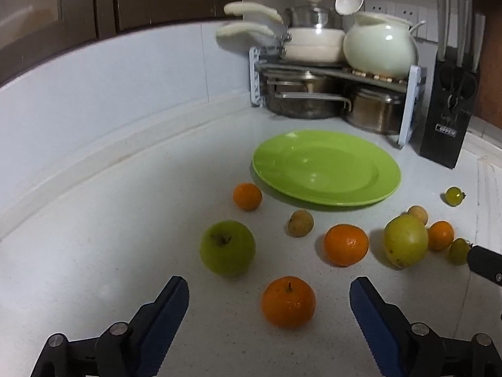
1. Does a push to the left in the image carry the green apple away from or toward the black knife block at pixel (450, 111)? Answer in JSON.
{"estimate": "away from"}
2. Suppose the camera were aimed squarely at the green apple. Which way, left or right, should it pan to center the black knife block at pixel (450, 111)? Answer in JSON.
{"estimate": "right"}
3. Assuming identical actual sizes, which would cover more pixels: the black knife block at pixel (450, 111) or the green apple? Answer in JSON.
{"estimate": "the green apple"}
